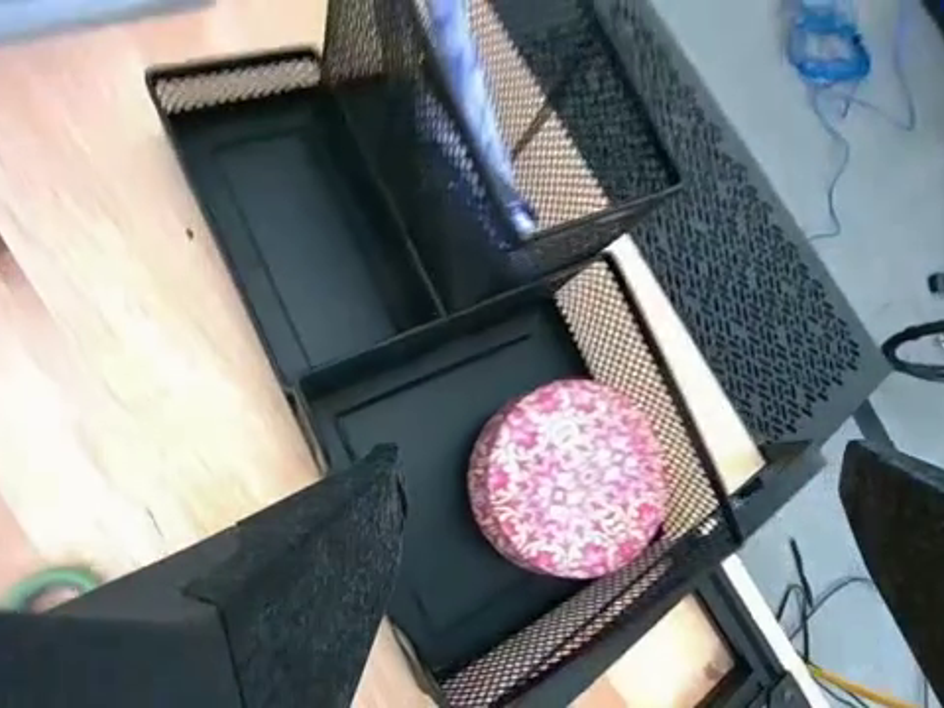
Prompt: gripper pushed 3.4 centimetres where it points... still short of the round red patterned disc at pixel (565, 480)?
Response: yes

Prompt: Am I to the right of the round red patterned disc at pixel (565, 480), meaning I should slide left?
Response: yes

